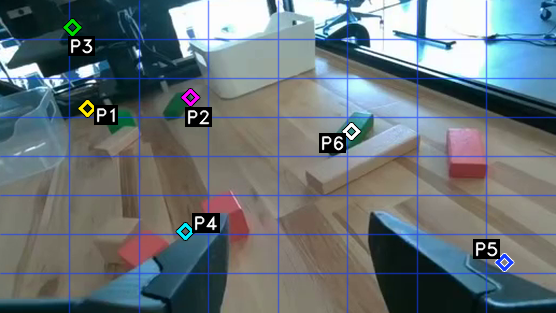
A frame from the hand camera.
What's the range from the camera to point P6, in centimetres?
~38.3 centimeters.
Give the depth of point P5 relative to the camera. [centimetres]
~23.4 centimeters.
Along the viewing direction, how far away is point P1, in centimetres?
~64.3 centimeters.
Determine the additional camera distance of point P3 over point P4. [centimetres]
~28.4 centimeters.
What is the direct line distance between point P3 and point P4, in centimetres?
~49.2 centimeters.
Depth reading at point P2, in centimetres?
~60.7 centimeters.
